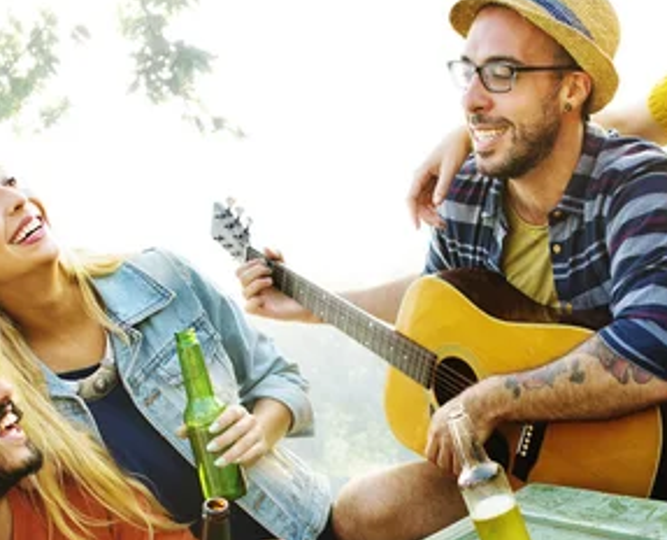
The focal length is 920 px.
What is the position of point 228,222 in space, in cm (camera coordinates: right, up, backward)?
(-42, 19, -370)

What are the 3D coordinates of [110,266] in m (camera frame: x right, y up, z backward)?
(-0.79, 0.01, -3.21)

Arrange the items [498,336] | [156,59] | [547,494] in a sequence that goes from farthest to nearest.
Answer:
[156,59]
[498,336]
[547,494]

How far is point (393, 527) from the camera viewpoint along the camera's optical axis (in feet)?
10.3

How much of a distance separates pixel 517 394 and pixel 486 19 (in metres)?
1.26

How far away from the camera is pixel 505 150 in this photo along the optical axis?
314 cm

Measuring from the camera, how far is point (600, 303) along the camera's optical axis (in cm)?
319

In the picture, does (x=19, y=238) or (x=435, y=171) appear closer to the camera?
(x=19, y=238)

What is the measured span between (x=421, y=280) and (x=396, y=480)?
68cm

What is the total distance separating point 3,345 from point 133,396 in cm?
45

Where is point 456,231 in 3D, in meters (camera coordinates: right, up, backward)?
(0.47, 0.15, -3.59)

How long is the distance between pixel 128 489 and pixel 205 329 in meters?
0.63

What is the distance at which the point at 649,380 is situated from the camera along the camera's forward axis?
9.10 ft

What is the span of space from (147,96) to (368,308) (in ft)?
9.82

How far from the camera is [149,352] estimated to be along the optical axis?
10.1 ft

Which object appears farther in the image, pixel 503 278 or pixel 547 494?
pixel 503 278

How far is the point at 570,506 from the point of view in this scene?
2.35 metres

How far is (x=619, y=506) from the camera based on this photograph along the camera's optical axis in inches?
88.1

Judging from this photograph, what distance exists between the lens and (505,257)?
3475mm

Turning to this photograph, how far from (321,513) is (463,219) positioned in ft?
3.92

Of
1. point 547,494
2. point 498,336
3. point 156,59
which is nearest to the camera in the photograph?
point 547,494

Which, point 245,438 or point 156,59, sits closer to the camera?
point 245,438

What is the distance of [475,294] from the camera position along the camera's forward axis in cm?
320
